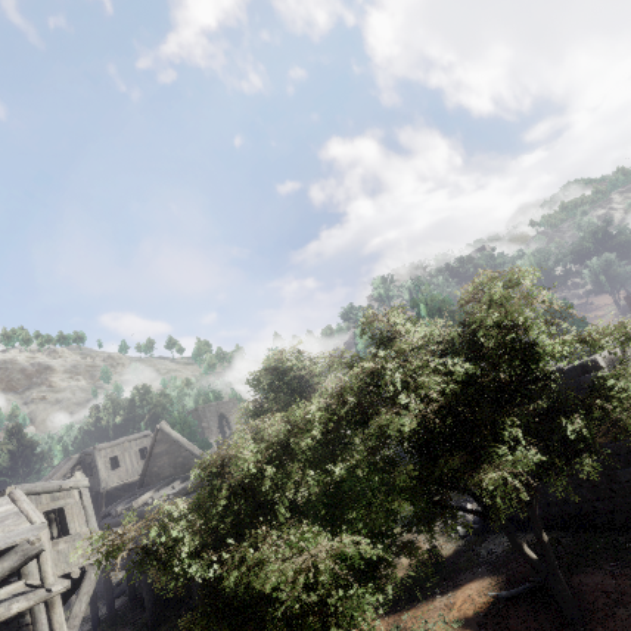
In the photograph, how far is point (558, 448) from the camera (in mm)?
11180

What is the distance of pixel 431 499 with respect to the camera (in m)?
11.9

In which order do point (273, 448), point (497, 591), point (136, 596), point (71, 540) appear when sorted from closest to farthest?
point (273, 448) → point (497, 591) → point (71, 540) → point (136, 596)

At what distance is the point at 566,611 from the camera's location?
1173 centimetres

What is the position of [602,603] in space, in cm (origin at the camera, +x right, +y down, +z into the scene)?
(672, 674, 1196)

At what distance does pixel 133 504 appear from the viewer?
2456cm

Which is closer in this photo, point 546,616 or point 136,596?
point 546,616

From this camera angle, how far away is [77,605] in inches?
634

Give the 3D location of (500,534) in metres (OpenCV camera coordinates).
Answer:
(6.46, 7.65, 17.57)

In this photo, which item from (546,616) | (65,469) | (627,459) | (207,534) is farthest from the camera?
(65,469)

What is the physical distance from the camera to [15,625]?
1475 centimetres

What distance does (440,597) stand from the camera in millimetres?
15389

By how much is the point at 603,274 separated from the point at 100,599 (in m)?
72.6

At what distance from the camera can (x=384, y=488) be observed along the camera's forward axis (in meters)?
10.0

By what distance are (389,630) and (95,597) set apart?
2084cm

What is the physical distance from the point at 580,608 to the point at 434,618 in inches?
162

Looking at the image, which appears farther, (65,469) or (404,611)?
(65,469)

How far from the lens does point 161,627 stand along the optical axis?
22107mm

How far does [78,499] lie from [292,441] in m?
11.6

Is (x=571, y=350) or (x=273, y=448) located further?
(x=571, y=350)

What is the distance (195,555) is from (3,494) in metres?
10.6

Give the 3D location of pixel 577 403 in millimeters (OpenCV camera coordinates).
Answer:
(6353, 2089, 12011)

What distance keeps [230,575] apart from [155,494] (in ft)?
60.1
